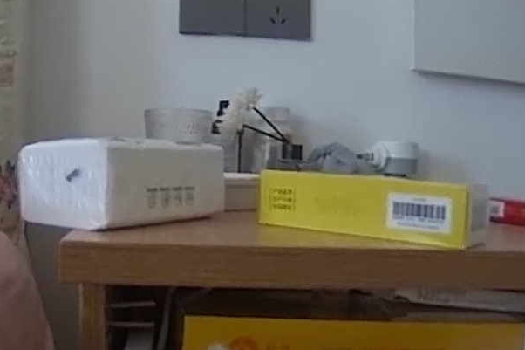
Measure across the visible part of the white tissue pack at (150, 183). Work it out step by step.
Real size ~ 15.7 cm
Opposite edges: (19, 183), (224, 183)
Size in pixels = 224 - 19 = 205 px
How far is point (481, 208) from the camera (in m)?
0.390
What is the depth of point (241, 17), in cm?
79.3
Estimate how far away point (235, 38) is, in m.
0.798
